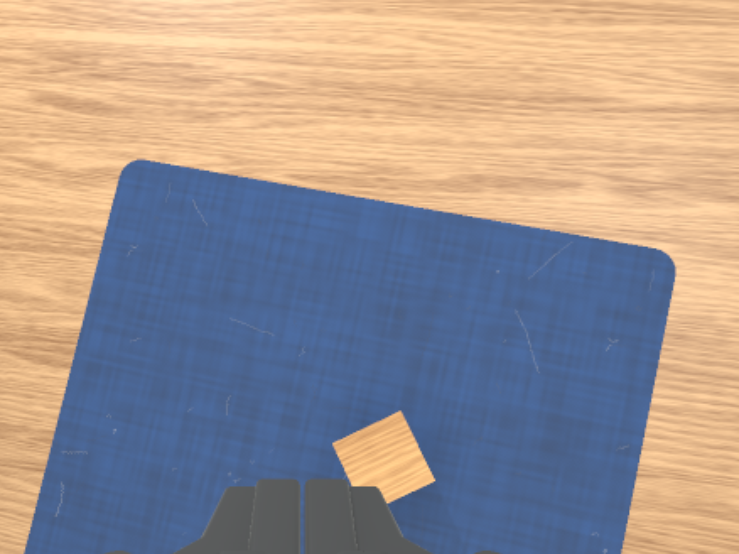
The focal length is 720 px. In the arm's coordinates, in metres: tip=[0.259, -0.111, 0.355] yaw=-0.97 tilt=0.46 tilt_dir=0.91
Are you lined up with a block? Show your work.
Block: pixel (385, 458)
Spot straight below the gripper: (379, 468)
Error right in the image ≈ 0.003 m
Error up in the image ≈ 0.005 m
Image right, in the arm's axes = (cos(yaw), sin(yaw)) = (cos(-0.97), sin(-0.97)) = (0.565, -0.825)
Image up, in the arm's axes = (-sin(yaw), cos(yaw)) = (0.825, 0.565)
Move = error right × image right + error up × image up = 0.003 × (0.565, -0.825) + 0.005 × (0.825, 0.565) = (0.006, 0.000) m
Goal = tip + move = (0.259, -0.111) + (0.006, 0.000) = (0.265, -0.111) m
Distance to move = √(0.006² + 0.000²) = 0.006 m
Lined up (within 0.02 m)? 0.006 < 0.02, so yes
